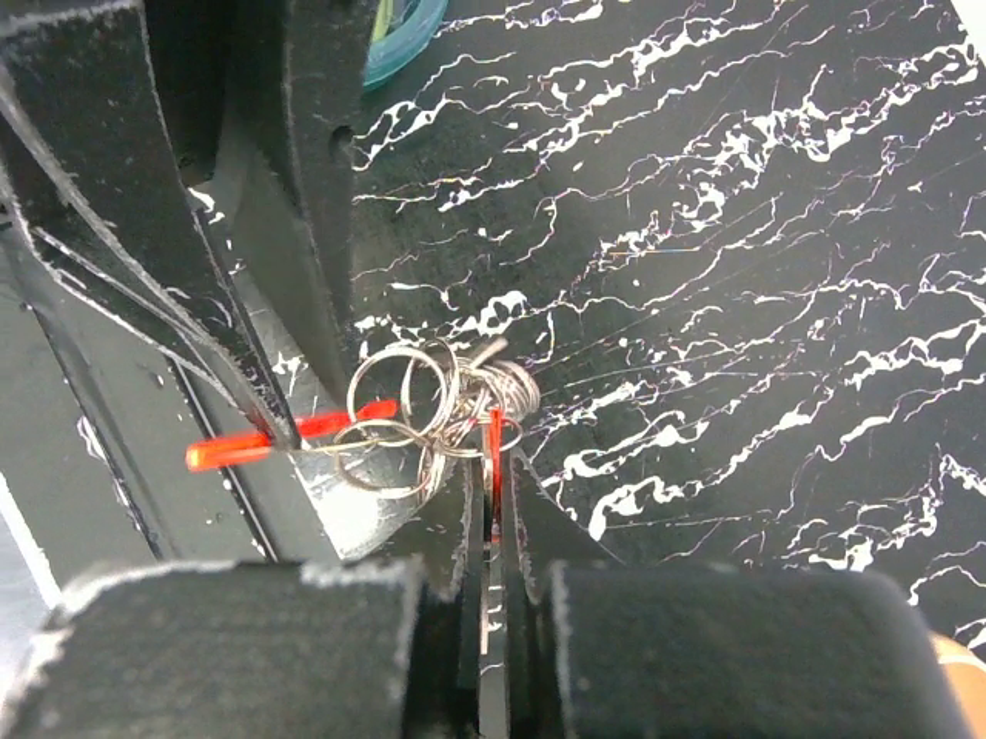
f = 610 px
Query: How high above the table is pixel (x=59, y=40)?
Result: Its height is 35.1 centimetres.
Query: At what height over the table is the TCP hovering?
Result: I'd estimate 28.8 centimetres.
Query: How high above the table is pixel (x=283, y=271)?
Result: It's 28.6 centimetres up.
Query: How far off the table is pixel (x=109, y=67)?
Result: It's 34.6 centimetres up.
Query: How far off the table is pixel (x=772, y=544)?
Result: Its height is 0.0 centimetres.
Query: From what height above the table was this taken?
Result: The camera is at 43.7 centimetres.
